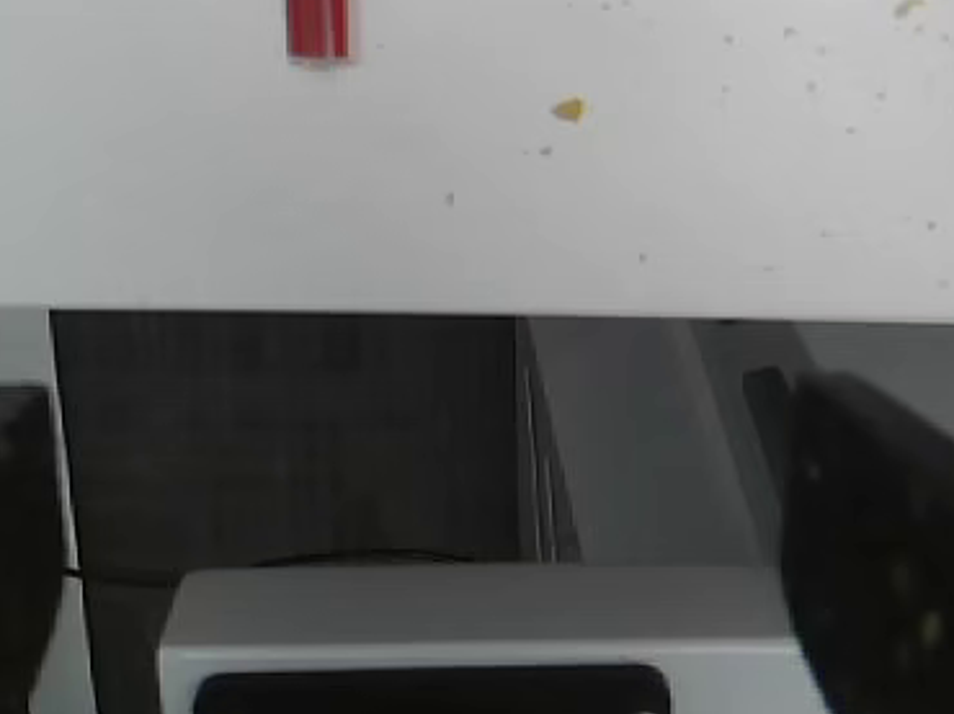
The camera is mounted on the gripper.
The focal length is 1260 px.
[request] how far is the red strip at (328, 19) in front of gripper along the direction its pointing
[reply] 0.10 metres.
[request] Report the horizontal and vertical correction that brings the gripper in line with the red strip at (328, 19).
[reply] 0.01 metres to the left, 0.02 metres up.
